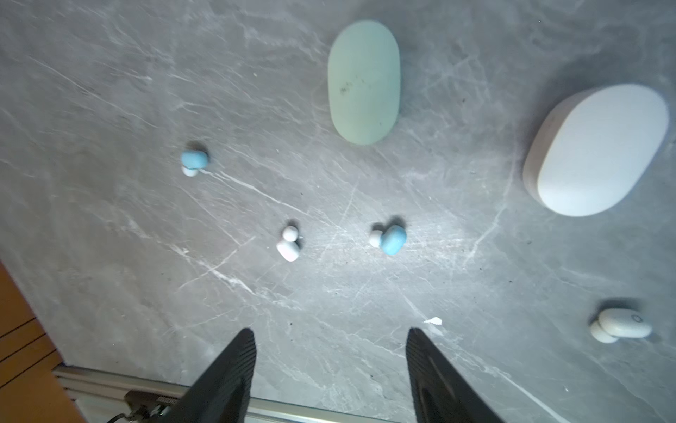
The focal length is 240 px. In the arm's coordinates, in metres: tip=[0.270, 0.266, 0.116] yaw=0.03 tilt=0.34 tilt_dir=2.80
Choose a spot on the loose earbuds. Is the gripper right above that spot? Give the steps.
Loose earbuds: pixel (393, 240)
Spot straight below the gripper: (367, 228)
Error right in the image: about 0.020 m
Error up in the image: about 0.000 m
Image right, in the arm's axes = (cos(yaw), sin(yaw)) = (cos(0.03), sin(0.03)) = (1.000, 0.030)
Image up, in the arm's axes = (-sin(yaw), cos(yaw)) = (-0.030, 1.000)
Move = error right * image right + error up * image up = 0.020 * (1.000, 0.030) + 0.000 * (-0.030, 1.000) = (0.020, 0.001) m
Target = tip + move = (0.270, 0.266) + (0.020, 0.001) = (0.290, 0.267) m
Distance to move = sqrt(0.020^2 + 0.001^2) = 0.02002 m
Lined up (within 0.02 m)? 0.02002 >= 0.02, so no
